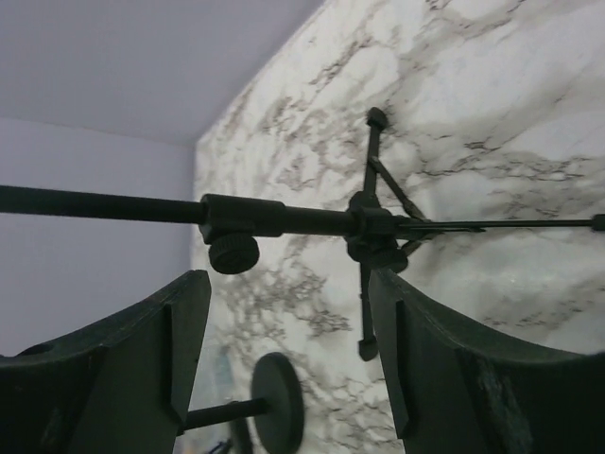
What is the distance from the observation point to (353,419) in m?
0.311

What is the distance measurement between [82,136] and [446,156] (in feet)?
2.514

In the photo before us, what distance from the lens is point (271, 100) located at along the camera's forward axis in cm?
49.5

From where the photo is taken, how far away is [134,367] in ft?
0.268

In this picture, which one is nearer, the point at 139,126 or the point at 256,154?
the point at 256,154

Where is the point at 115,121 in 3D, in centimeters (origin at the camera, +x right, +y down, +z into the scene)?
(-37.5, -21.3, 72.9)

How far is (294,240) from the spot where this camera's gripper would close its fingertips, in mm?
267

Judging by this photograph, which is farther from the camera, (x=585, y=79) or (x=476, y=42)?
(x=476, y=42)

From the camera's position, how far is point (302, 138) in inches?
16.30

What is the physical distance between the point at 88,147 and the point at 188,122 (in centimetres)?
22.1

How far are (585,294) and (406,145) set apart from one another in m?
0.153

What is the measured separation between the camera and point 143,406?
0.086 metres

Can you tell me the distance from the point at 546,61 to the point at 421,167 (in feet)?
0.312

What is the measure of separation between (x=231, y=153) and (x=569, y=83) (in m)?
0.511

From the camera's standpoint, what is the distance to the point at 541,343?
0.617 ft

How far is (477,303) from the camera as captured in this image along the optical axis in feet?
0.722

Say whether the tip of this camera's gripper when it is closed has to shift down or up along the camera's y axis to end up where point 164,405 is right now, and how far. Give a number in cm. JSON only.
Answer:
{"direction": "down", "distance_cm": 2.7}

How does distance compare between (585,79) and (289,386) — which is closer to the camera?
(585,79)

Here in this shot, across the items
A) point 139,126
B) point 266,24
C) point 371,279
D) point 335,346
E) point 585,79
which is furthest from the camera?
point 139,126

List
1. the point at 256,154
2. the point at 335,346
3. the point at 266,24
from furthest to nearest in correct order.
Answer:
the point at 256,154, the point at 266,24, the point at 335,346

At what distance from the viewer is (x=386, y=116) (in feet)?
0.980

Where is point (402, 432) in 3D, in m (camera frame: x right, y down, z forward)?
(0.027, 0.057, 0.103)

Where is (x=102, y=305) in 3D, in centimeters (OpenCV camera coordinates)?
(-40.8, 15.5, 74.2)

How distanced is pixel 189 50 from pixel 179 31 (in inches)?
1.55

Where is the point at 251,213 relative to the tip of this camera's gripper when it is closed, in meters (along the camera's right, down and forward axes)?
(-0.018, -0.027, 0.023)

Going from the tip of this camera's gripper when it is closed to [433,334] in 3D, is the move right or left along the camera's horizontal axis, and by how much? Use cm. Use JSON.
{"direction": "right", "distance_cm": 3.4}

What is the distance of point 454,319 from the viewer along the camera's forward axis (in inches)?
3.56
